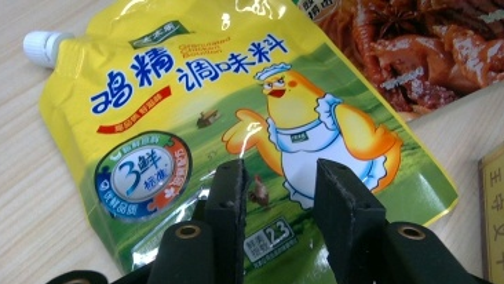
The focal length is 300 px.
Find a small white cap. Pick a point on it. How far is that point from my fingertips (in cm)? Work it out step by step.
Where the fingertips would meet: at (280, 185), depth: about 11.4 cm
Small white cap: at (40, 46), depth: about 16.5 cm
Forward = object depth - fingertip depth = 16.5 - 11.4 = 5.1 cm
Right of the fingertips: about -12.9 cm
Down from the fingertips: about -7.4 cm
Total distance = sqrt(forward^2 + right^2 + down^2) = sqrt(5.1^2 + (-12.9)^2 + (-7.4)^2) = 15.7 cm
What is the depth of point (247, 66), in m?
0.149
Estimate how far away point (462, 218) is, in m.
0.128
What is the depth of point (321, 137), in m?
0.126
